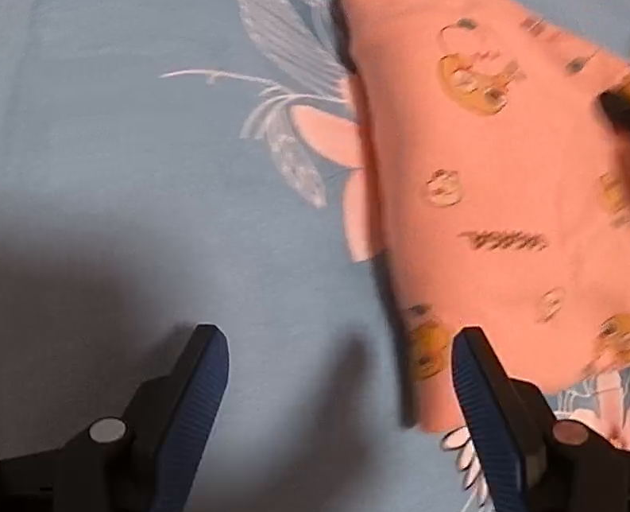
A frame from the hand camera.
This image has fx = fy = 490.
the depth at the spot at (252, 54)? 0.18 m
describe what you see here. a peach-orange piece of fabric with little cartoon-like prints lies on a blue sheet with pink and white floral patterns. two dark gripper fingers with ridged blue-looking inner pads reach in from the bottom, and there are soft shadows on the sheet.
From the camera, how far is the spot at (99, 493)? 0.06 m
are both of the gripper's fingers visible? yes, both fingers can be seen near the bottom of the photo.
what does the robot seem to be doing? it looks like it's handling or folding a piece of cloth, though the exact step isn't clear.
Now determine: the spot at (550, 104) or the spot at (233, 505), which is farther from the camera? the spot at (550, 104)
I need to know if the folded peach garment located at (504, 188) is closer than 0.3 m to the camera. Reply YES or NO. YES
